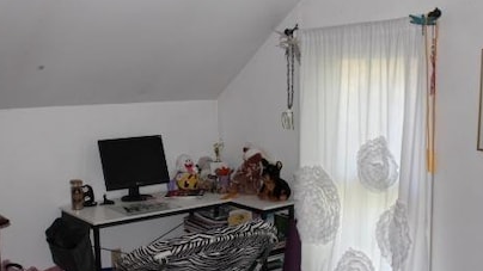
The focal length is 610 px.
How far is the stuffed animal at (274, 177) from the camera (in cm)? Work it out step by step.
Edges: (275, 161), (275, 201)
Real size: about 25.2 cm
Size in pixels = 201 - 161 = 40 px
Distance from the camera = focal length * real size / size in pixels = 610 * 25.2 / 40 = 384.3 cm
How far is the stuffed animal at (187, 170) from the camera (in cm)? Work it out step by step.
Edges: (186, 154), (186, 190)
Real size: about 25.5 cm
Size in pixels = 190 - 154 = 36 px
Distance from the camera = focal length * real size / size in pixels = 610 * 25.5 / 36 = 432.1 cm
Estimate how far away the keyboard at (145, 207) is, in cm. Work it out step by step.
Edges: (123, 209), (169, 204)
Real size: about 28.8 cm
Size in pixels = sqrt((169 - 123)^2 + (209 - 204)^2) = 46 px
Distance from the camera = focal length * real size / size in pixels = 610 * 28.8 / 46 = 381.9 cm
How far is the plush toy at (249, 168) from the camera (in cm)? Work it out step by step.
Edges: (250, 147), (245, 194)
Real size: about 32.2 cm
Size in pixels = sqrt((250 - 245)^2 + (194 - 147)^2) = 47 px
Distance from the camera = focal length * real size / size in pixels = 610 * 32.2 / 47 = 417.9 cm
